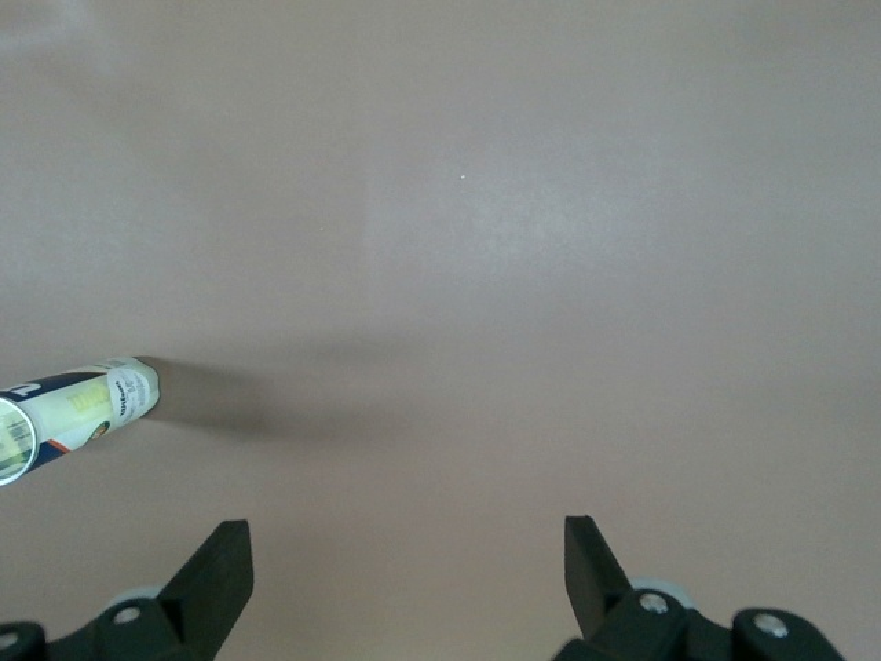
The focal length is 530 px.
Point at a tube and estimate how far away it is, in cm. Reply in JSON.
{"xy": [83, 406], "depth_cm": 47.7}
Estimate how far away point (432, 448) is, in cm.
63.6
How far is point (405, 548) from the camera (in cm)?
65.1
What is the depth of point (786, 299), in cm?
62.0
